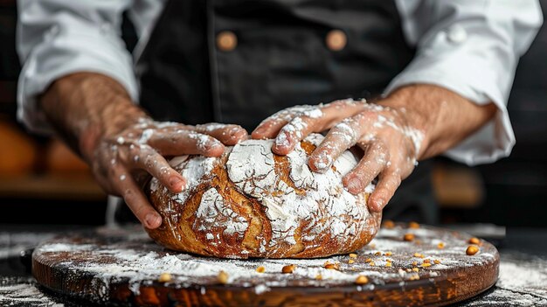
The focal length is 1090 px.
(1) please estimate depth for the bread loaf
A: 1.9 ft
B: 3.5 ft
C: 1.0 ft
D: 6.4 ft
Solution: B
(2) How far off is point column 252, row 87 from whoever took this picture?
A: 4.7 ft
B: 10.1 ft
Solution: A
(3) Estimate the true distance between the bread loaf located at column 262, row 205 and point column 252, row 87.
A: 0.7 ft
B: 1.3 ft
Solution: B
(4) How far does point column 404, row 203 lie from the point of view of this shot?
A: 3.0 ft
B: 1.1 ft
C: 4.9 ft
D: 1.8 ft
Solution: C
